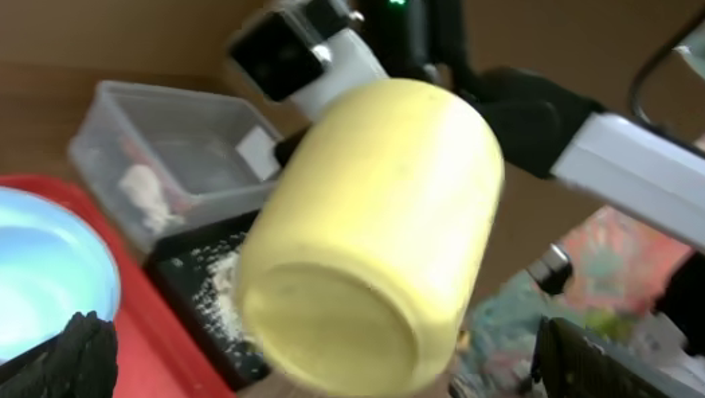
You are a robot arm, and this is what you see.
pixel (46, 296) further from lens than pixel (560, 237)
No.
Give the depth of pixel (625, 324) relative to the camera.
Approx. 223.5 cm.
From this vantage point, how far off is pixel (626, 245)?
Approx. 218.4 cm.
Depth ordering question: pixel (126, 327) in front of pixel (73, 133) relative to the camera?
Yes.
